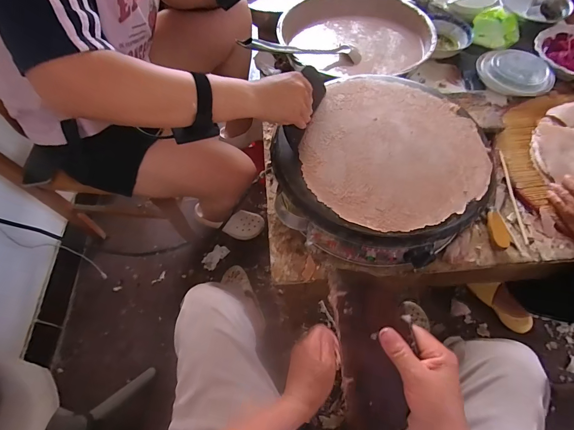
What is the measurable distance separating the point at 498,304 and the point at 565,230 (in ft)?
1.361

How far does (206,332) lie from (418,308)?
0.691 m

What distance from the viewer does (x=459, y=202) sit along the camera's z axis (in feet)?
1.591

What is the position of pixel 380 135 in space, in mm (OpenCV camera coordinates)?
(164, -139, 552)

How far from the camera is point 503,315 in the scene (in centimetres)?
93.7

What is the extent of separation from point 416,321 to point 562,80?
2.484 ft

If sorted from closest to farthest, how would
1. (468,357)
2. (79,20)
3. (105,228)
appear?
(79,20), (468,357), (105,228)

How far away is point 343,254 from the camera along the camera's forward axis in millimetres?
570

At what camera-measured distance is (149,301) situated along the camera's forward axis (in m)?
1.055

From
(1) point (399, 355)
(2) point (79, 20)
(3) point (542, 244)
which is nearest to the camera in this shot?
(1) point (399, 355)

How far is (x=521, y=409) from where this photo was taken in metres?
0.437

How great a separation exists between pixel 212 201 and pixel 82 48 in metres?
0.420

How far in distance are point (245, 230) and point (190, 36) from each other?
60.0 cm

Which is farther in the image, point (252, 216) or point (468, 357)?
point (252, 216)

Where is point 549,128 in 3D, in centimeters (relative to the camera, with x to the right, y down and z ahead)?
(58.8, -19.4, 71.0)

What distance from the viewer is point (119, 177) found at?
0.696 m

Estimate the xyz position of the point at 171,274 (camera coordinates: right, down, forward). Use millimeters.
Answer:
(-395, 205, 1083)

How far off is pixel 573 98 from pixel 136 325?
1.375 metres

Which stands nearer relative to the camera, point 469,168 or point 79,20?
point 79,20

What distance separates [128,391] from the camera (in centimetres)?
86.1

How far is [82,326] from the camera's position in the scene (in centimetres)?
102.2

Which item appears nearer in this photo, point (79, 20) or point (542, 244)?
point (79, 20)

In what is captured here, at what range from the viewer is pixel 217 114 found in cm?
45.5
